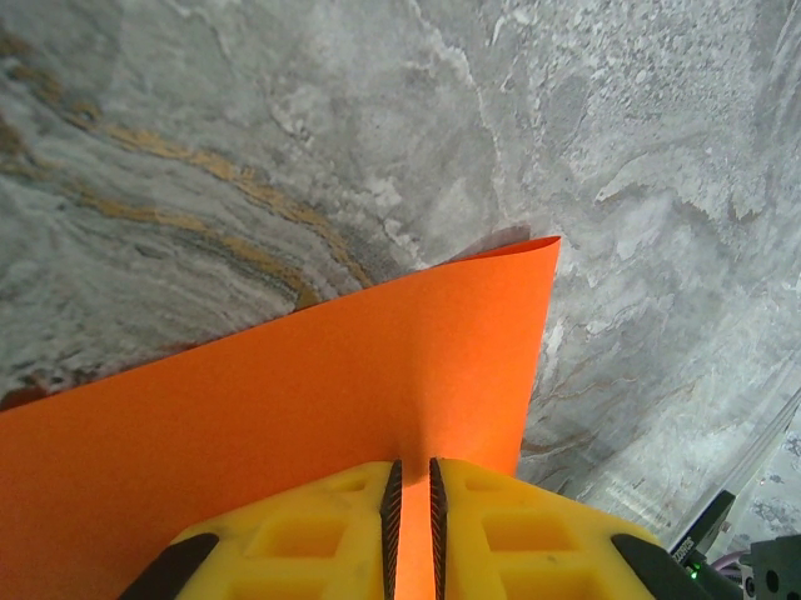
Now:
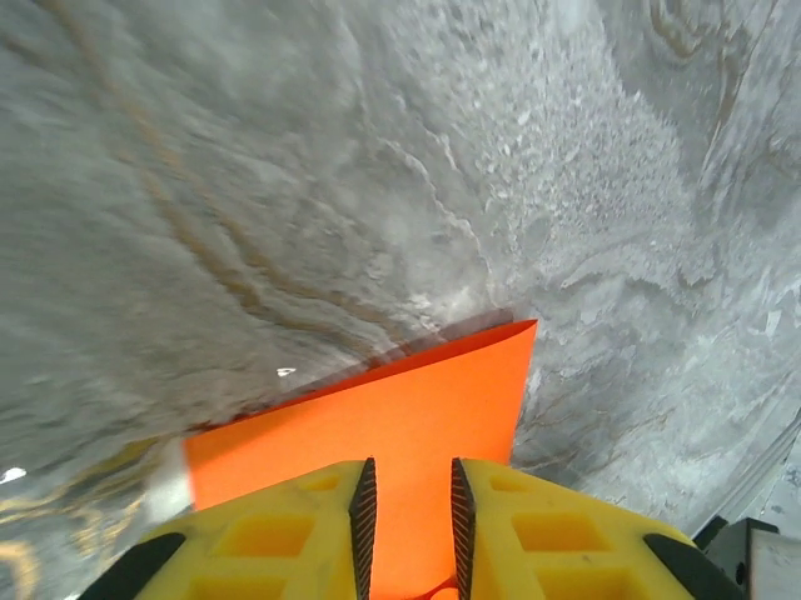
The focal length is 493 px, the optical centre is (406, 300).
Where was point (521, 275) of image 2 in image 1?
[543, 171]
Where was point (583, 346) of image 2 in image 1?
[617, 292]
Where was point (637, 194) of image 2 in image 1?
[700, 69]
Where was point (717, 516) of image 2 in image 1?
[724, 491]
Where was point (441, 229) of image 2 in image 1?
[418, 59]
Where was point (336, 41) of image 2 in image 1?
out of view
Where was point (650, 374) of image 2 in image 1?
[684, 332]
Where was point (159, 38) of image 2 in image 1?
out of view
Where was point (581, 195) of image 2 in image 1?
[632, 51]
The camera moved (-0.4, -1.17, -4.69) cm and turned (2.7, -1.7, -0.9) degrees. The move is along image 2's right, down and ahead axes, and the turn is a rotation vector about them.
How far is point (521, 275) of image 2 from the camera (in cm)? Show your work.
Same point in image 1: (543, 171)
Lens distortion: small
Corrected for the turn = (543, 171) rotated by (-2.7, 1.7, 0.9) degrees = (559, 197)
Shift in y = 197 - 275 = -78 px
Pixels from centre = 197 - 300 = -103 px
Depth = (focal length * move down - pixels from centre * move ahead) / shift = (493 * (-1.17) - (-103) * (-4.69)) / (-78) = (-576.81 - 483.07) / (-78) = -1059.88 / (-78) = 13.6 cm
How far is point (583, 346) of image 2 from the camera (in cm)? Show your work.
Same point in image 1: (617, 292)
Lens distortion: small
Corrected for the turn = (617, 292) rotated by (-2.7, 1.7, 0.9) degrees = (635, 319)
Shift in x = 635 - 583 = 52 px
Pixels from centre = 635 - 406 = 229 px
Depth = (focal length * move right - pixels from centre * move ahead) / shift = (493 * (-0.4) - 229 * (-4.69)) / 52 = (-197.2 - (-1074.01)) / 52 = 876.81 / 52 = 16.9 cm
